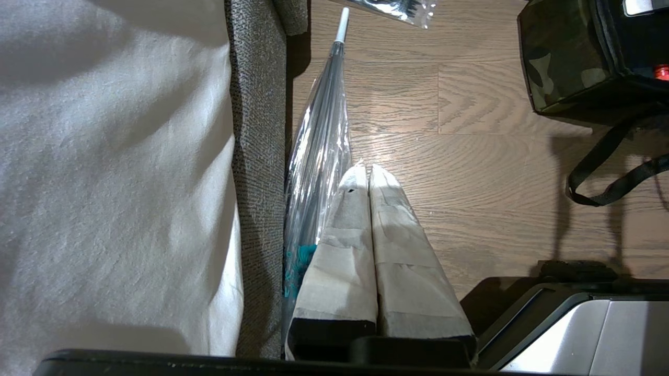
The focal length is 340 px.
Query: Which lies at the greater depth: the bag seen at x=559, y=68 or the spot at pixel x=138, y=291? Answer in a sentence.
Result: That would be the bag seen at x=559, y=68.
Query: So how far away from us is the spot at pixel x=70, y=49 in this picture? Roughly is fine. Tell me briefly.
Result: Roughly 13 cm.
Query: How far does the camera sit from the spot at pixel x=603, y=164? Roughly is fine. Answer in a sentence.
Result: The camera is 58 cm from the spot at pixel x=603, y=164.
Query: Please estimate how far the bag seen at x=559, y=68 lies from the spot at pixel x=489, y=198. Roughly is fine. Answer in a sentence.
Result: That's roughly 22 cm.
